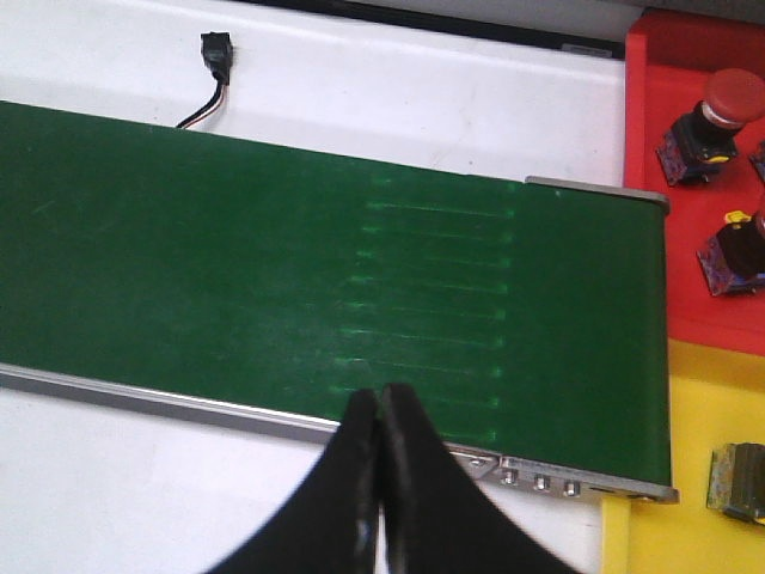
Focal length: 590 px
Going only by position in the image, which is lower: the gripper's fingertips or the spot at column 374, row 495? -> the spot at column 374, row 495
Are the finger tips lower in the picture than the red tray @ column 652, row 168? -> yes
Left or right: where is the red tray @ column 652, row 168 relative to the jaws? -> right
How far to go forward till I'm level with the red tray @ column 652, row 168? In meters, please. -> about 0.312m
